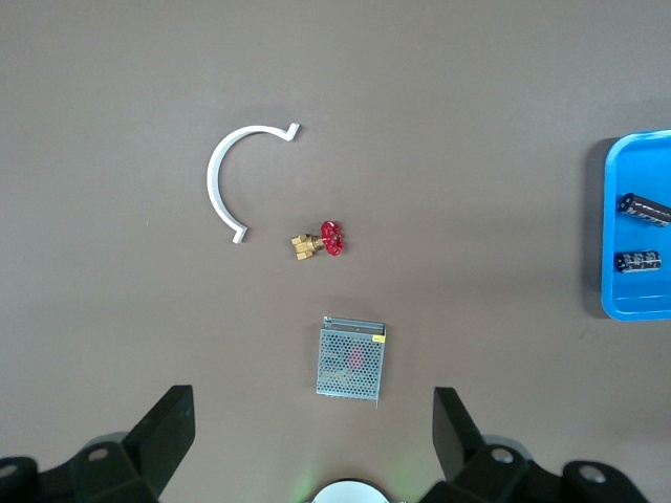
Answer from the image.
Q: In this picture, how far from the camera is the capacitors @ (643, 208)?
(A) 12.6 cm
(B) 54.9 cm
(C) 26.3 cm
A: (B) 54.9 cm
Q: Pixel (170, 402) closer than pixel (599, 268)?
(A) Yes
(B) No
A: (A) Yes
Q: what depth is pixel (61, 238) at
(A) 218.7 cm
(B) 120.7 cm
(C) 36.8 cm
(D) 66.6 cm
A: (D) 66.6 cm
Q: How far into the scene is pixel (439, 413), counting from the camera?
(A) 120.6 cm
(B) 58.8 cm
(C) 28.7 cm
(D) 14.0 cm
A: (D) 14.0 cm
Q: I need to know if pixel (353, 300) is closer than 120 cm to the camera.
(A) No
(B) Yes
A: (B) Yes
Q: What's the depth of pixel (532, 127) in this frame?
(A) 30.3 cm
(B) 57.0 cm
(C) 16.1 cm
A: (B) 57.0 cm
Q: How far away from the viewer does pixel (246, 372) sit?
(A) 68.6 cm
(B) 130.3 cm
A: (A) 68.6 cm
